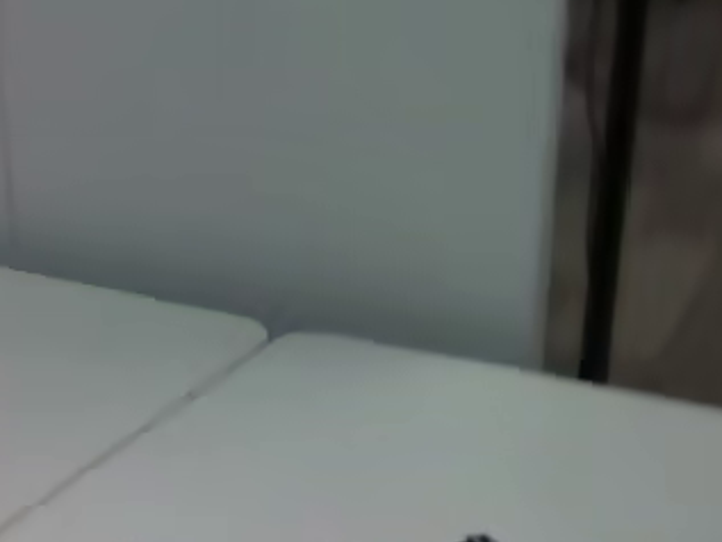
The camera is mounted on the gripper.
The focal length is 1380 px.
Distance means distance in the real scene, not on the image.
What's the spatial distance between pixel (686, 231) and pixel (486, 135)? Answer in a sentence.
As the crow flies, pixel (686, 231) to pixel (486, 135) is 197.6 cm.

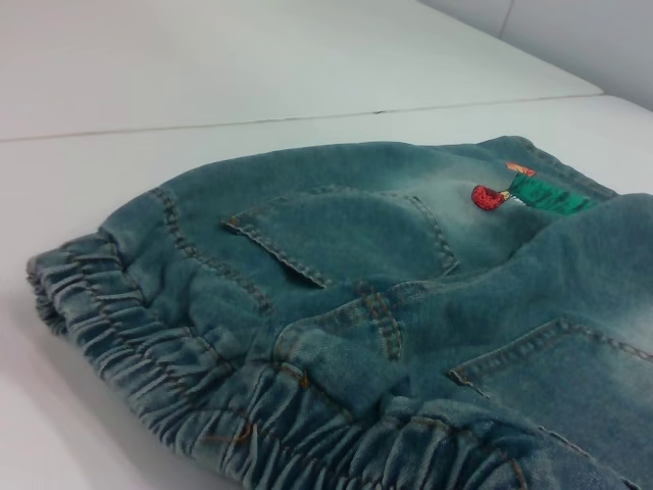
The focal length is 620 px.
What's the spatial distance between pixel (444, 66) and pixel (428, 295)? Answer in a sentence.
As the crow flies, pixel (444, 66) to pixel (428, 295) is 57.8 cm.

